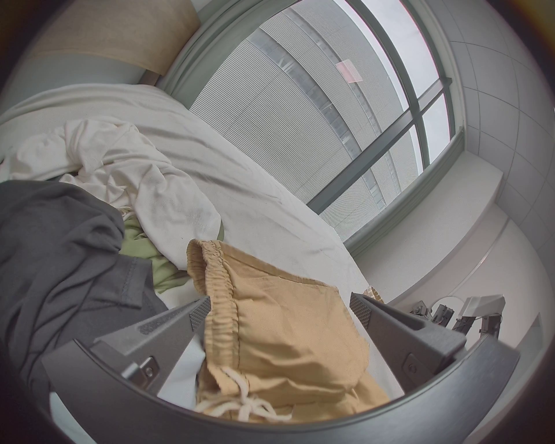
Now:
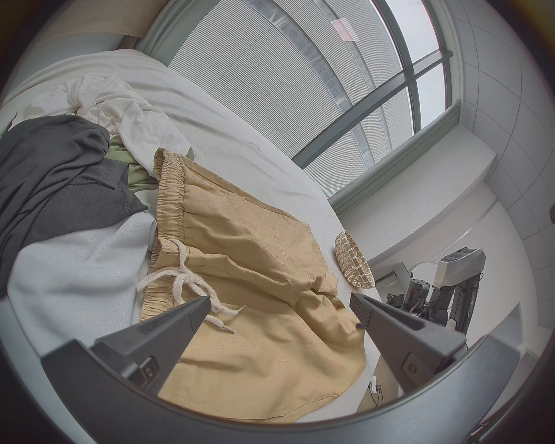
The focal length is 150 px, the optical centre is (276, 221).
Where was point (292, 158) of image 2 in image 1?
[308, 203]
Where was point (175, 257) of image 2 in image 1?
[235, 395]
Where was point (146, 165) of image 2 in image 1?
[174, 259]
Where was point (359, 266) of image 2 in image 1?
hidden
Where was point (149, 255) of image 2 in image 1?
[194, 378]
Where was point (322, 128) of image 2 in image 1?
[336, 173]
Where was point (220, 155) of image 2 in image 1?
[248, 221]
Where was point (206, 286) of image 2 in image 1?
[268, 406]
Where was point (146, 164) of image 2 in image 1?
[174, 257]
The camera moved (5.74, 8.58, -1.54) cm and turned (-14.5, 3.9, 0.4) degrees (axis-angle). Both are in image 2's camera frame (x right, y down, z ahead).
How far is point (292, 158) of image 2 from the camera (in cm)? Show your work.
In image 1: (308, 203)
Lens distortion: small
With the camera's turn undone = (308, 203) rotated by (14.5, -3.9, -0.4) degrees = (299, 163)
Shift in x = 299 − 292 = 7 px, too small to triangulate
Depth ≈ 145.0 cm
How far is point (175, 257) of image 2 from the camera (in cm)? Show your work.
In image 1: (235, 395)
Lens distortion: too large to triangulate
Depth ≈ 12.2 cm
